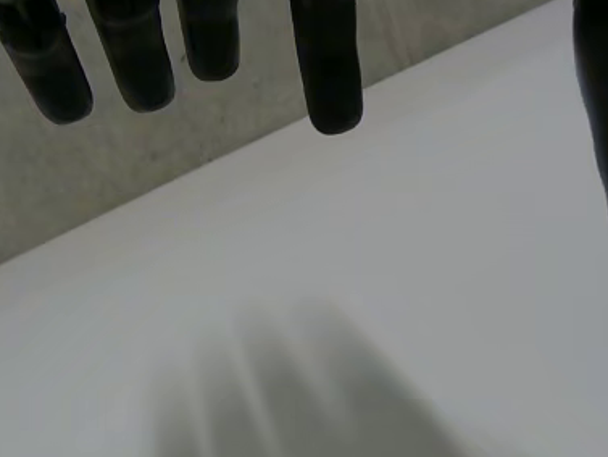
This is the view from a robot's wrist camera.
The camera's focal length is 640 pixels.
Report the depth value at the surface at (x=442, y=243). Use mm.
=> I'd say 319 millimetres.
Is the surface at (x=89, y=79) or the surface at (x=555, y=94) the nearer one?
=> The closer one is the surface at (x=555, y=94).
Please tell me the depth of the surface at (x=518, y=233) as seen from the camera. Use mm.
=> I'd say 297 millimetres.
